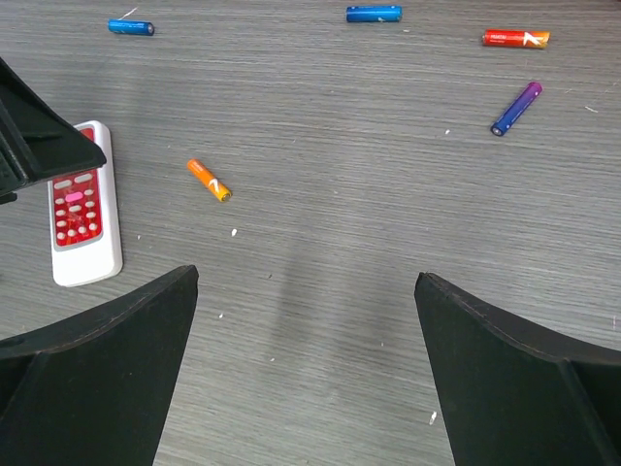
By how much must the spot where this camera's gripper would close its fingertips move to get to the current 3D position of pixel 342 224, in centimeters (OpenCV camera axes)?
(2.4, -2.4, 12.4)

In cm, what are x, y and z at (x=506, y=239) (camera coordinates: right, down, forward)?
(12.9, 0.4, 25.1)

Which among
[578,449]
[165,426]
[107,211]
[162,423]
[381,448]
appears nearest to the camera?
[578,449]

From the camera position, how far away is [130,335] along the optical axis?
96mm

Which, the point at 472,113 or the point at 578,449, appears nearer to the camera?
the point at 578,449

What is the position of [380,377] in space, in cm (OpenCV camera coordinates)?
(4.5, 9.5, 24.8)

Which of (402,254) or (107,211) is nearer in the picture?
(402,254)

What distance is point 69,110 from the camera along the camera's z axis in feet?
1.112

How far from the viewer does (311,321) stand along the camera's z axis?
0.864 feet

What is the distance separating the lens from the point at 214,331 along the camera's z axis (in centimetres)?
27.5

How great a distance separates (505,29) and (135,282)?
1.112 ft

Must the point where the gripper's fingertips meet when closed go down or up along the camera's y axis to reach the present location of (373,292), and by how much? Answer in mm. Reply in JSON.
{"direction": "down", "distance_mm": 23}

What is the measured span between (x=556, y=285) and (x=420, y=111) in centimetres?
15.0

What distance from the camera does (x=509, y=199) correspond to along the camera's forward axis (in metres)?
0.255

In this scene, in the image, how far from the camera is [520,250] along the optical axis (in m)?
0.248

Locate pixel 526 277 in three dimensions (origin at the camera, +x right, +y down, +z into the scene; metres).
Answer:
(0.139, 0.029, 0.244)

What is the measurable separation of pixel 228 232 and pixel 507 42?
0.810 feet

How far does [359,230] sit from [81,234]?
0.696 feet

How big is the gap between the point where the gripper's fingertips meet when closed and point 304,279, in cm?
12.2

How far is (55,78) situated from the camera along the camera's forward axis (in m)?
0.349

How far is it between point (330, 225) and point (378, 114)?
0.092 m

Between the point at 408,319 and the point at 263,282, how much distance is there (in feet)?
0.343

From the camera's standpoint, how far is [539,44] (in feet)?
0.873

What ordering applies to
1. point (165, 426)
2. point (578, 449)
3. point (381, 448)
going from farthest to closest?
point (165, 426) > point (381, 448) > point (578, 449)

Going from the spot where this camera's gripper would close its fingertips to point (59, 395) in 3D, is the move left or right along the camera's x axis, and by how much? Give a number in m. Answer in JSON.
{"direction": "left", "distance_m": 0.044}

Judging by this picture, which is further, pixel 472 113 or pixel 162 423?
pixel 472 113

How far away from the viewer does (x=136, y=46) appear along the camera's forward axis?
0.339 meters
